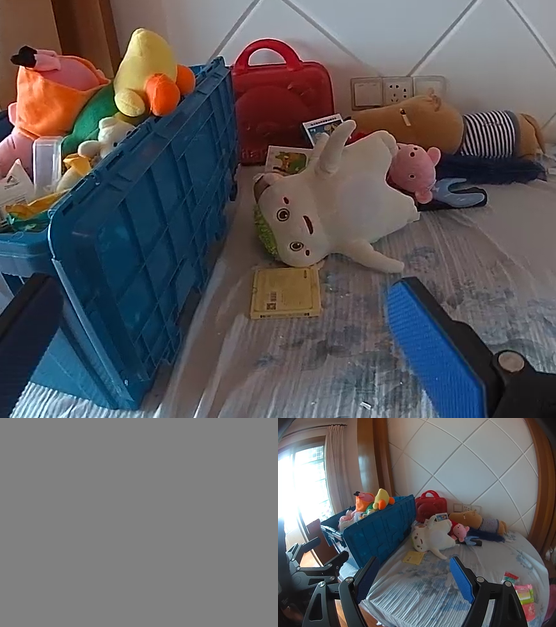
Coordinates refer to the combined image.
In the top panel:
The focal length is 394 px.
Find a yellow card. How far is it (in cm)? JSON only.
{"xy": [285, 293], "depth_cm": 56.4}
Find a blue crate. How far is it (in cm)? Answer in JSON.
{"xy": [153, 249], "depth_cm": 37.1}
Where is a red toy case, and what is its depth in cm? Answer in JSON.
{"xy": [283, 105], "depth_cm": 88.4}
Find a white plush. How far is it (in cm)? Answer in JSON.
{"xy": [341, 209], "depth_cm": 56.6}
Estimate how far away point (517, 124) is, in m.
0.725
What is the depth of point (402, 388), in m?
0.380
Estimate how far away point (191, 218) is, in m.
0.470
